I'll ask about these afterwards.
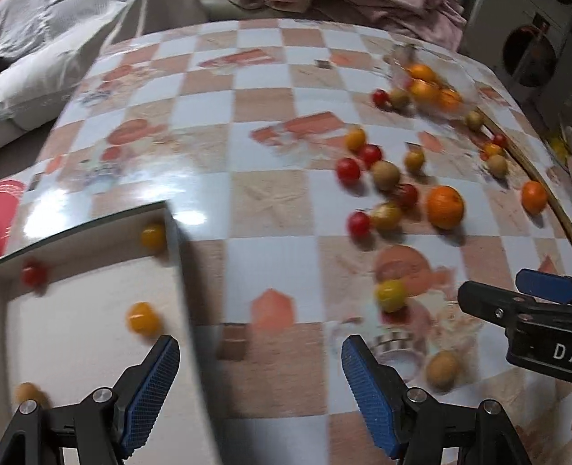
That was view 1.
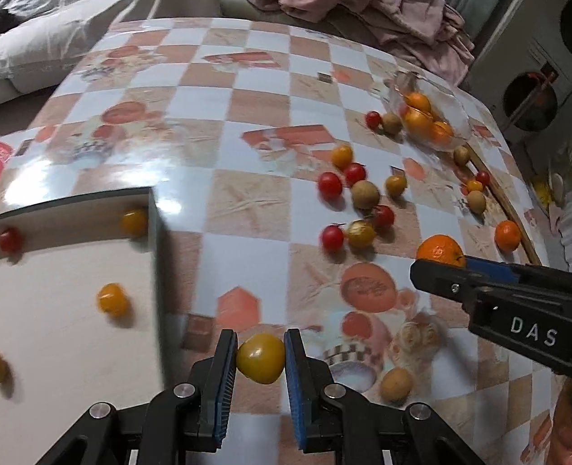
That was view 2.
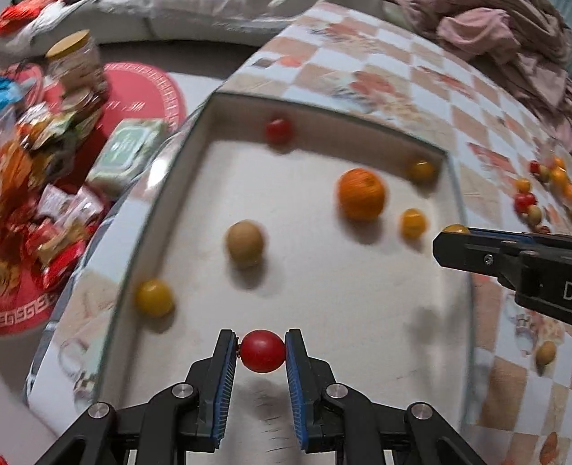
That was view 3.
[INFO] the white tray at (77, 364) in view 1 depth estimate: 5.7 in
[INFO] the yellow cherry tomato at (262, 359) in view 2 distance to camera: 4.0 in
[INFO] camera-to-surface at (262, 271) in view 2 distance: 7.9 in
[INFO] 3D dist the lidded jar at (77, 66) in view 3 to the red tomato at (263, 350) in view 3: 26.5 in
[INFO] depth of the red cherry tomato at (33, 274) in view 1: 6.3 in
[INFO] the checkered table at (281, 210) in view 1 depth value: 8.5 in
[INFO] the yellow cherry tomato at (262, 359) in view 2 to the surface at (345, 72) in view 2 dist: 15.8 in
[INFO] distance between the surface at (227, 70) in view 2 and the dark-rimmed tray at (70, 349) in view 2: 13.4 in
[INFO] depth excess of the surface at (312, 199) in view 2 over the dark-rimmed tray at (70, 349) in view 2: 4.0 in
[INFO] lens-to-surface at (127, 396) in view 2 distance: 5.3 in
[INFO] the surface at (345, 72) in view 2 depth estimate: 14.2 in
